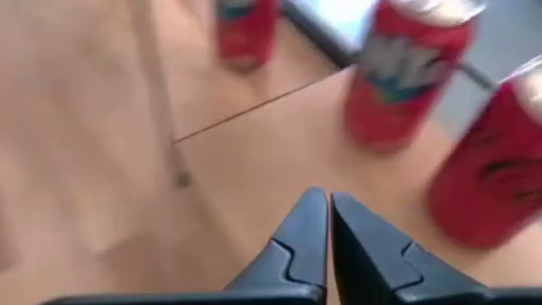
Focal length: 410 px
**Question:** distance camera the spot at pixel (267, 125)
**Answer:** In this image, the depth of the spot at pixel (267, 125) is roughly 32.4 centimetres.

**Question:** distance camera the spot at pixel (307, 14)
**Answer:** In this image, the depth of the spot at pixel (307, 14) is roughly 46.2 centimetres.

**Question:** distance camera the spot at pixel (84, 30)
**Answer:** In this image, the depth of the spot at pixel (84, 30) is roughly 43.5 centimetres.

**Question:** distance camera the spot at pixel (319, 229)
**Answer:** In this image, the depth of the spot at pixel (319, 229) is roughly 7.9 centimetres.

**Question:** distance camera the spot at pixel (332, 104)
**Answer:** In this image, the depth of the spot at pixel (332, 104) is roughly 34.3 centimetres.

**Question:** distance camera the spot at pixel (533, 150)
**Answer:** In this image, the depth of the spot at pixel (533, 150) is roughly 18.8 centimetres.

